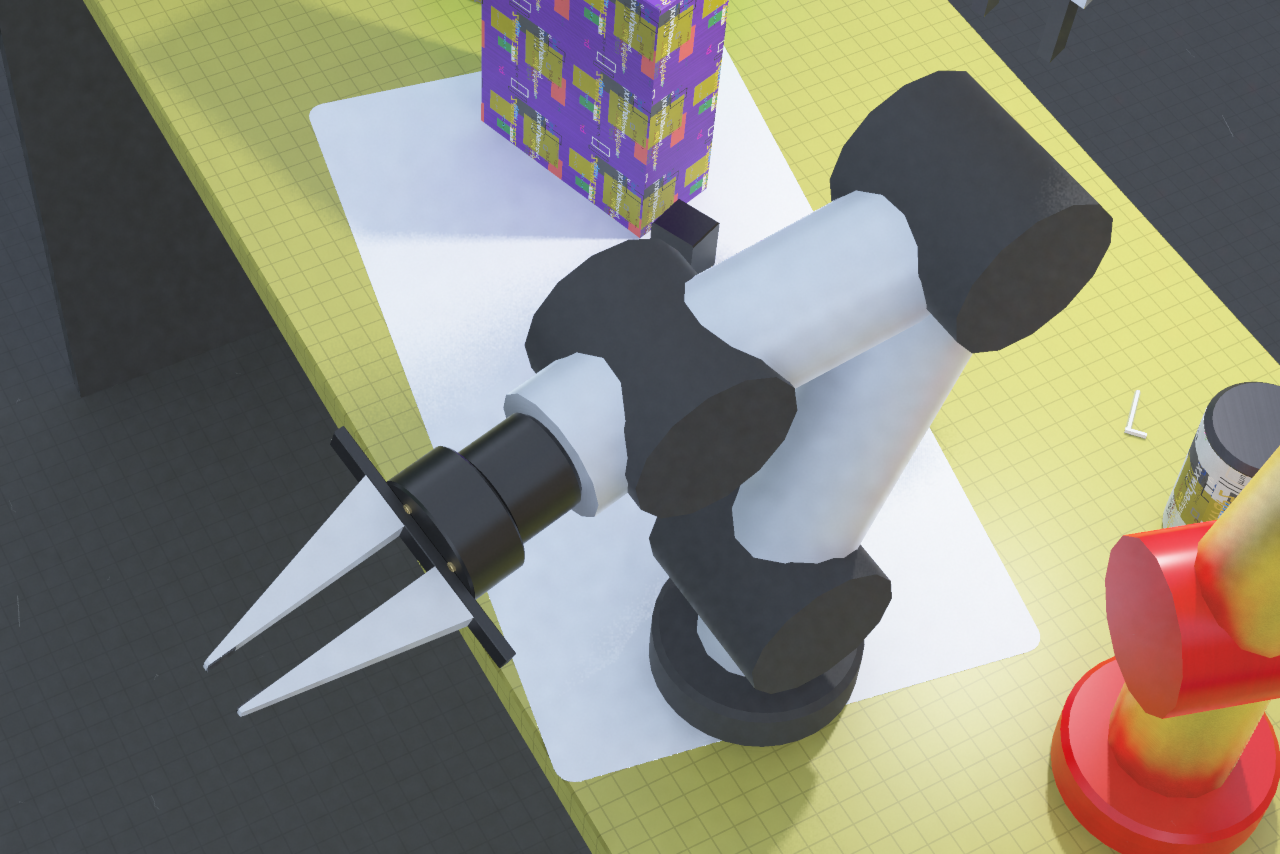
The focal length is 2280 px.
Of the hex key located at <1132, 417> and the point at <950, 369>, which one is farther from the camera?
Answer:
The hex key located at <1132, 417>
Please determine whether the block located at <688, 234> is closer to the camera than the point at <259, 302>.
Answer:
Yep
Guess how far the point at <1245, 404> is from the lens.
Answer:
~1.34 metres
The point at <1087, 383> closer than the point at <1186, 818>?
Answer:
Nope
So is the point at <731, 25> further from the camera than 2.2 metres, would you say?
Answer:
Nope
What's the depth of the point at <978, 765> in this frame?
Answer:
~1.31 metres
